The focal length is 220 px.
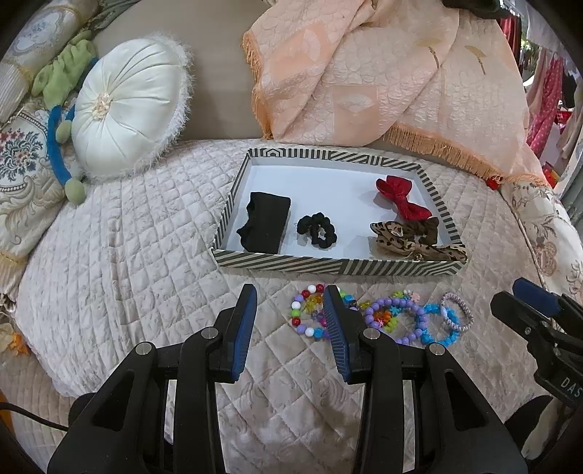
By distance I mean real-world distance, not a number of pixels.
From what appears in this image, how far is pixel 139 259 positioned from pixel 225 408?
0.229 m

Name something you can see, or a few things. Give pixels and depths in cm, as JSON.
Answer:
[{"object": "striped tray", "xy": [339, 267], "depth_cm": 24.4}, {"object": "black scrunchie", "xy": [316, 230], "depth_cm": 28.5}, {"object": "red bow", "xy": [399, 197], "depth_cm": 31.2}, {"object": "leopard bow", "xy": [408, 244], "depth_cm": 26.2}, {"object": "peach fringed blanket", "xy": [383, 73], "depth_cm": 33.4}, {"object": "round white cushion", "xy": [124, 109], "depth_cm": 32.1}]

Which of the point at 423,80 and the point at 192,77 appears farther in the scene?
the point at 192,77

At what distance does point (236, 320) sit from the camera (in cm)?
8.5

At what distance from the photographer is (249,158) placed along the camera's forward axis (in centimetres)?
37.6

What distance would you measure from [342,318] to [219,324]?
0.051 metres

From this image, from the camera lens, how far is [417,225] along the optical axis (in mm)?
275

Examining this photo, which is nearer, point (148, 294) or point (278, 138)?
point (148, 294)

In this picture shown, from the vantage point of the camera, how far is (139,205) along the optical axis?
1.131ft

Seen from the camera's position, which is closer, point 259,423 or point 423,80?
point 259,423

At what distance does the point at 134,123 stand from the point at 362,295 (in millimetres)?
512

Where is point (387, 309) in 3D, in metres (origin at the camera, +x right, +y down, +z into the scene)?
(0.108, 0.076, 0.219)

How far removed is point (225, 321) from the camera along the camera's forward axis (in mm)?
85

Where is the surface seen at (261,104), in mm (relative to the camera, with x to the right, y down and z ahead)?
(-56, -278, 403)

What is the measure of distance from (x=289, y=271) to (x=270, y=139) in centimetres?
35.4

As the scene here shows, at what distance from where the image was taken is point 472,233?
0.303 m

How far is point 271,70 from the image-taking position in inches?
13.83

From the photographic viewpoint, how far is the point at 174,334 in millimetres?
205
